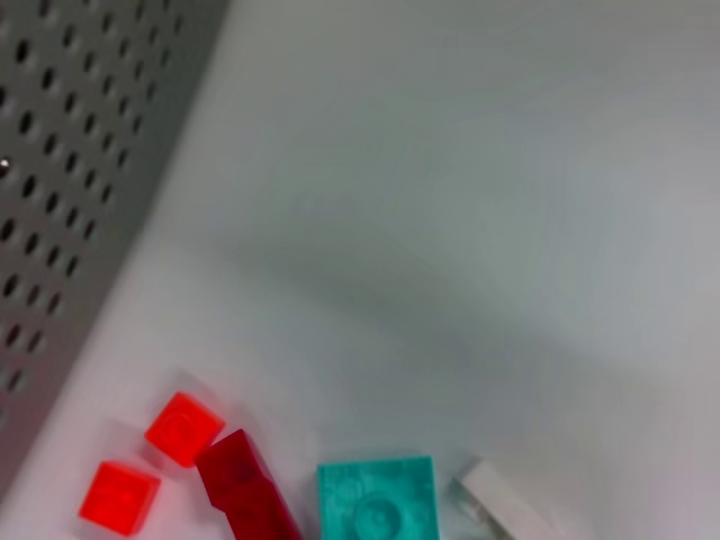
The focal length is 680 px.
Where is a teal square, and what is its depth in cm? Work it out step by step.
Pixel: (374, 500)
Endpoints: (320, 504), (435, 497)
Size in the image = √((435 - 320)² + (504 - 497)²) = 115 px
Actual size ≈ 3.1 cm
Distance = focal length · actual size / size in the image = 680 · 3.1 / 115 = 18.3 cm
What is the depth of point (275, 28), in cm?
22.7
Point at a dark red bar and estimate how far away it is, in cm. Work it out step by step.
Pixel: (249, 495)
Endpoints: (221, 510), (273, 482)
Size in the image = √((273 - 221)² + (510 - 482)²) = 59 px
Actual size ≈ 1.6 cm
Distance = focal length · actual size / size in the image = 680 · 1.6 / 59 = 18.4 cm
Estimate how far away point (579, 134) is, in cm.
21.7
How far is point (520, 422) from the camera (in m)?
0.199
